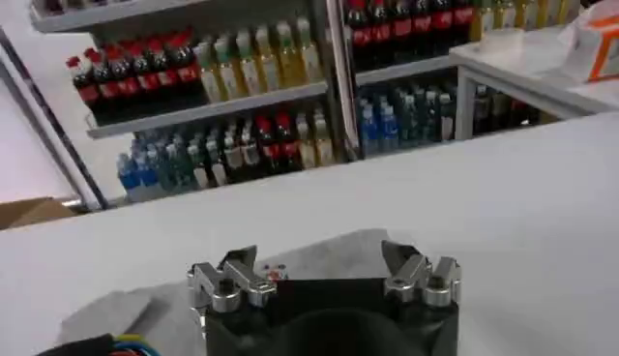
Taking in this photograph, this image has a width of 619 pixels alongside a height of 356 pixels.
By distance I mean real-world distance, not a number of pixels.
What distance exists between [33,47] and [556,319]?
2215 millimetres

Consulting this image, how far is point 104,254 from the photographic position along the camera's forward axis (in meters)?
0.38

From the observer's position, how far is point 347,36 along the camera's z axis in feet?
3.19

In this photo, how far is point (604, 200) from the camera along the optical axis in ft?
1.03

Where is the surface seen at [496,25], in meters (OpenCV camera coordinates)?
(0.633, -0.546, 1.095)

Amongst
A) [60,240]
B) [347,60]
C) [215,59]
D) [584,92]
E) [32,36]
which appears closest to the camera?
[60,240]

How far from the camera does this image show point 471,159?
1.368ft

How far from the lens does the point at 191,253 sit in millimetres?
356

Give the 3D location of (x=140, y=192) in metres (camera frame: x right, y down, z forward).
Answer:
(-0.696, 0.033, 1.280)

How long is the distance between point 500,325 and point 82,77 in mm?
1352

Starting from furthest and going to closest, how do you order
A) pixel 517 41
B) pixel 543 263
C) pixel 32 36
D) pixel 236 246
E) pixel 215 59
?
pixel 32 36
pixel 215 59
pixel 517 41
pixel 236 246
pixel 543 263

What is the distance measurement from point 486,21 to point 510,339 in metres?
1.19

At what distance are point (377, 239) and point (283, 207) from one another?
132mm

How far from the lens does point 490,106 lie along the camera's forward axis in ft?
4.05

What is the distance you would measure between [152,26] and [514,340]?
60.31 inches

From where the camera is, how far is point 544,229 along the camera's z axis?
11.65 inches

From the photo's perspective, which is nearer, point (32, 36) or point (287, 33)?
point (287, 33)

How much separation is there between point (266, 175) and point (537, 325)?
113.8cm

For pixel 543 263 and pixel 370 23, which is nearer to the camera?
pixel 543 263

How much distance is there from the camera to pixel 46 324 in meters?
0.31

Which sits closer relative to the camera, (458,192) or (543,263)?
(543,263)

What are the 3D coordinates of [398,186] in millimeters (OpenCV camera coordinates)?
(105, 3, 393)

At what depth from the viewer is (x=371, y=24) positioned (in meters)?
1.09
